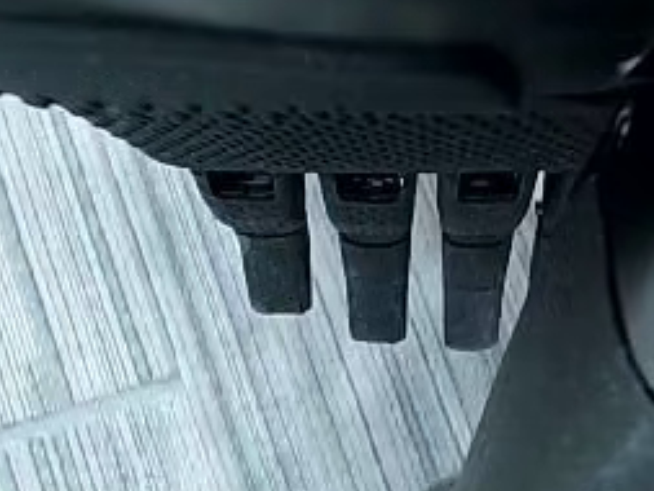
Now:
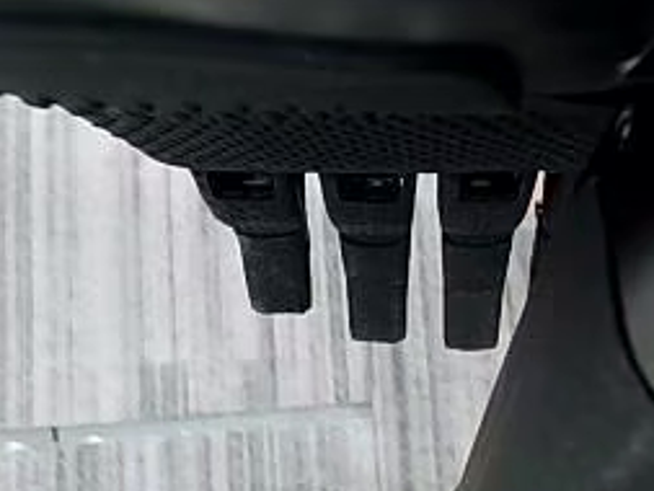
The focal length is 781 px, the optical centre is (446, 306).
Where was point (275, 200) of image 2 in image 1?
on the gripper
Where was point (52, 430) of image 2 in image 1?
out of view
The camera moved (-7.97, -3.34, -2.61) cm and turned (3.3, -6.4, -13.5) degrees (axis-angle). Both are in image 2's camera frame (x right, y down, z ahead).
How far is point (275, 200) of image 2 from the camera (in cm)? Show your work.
Match in image 1: it moves with the camera, so can't triangulate
Estimated depth ≈ 13.0 cm
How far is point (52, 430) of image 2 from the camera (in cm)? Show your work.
Match in image 1: out of view, so can't triangulate
Estimated depth ≈ 58.2 cm
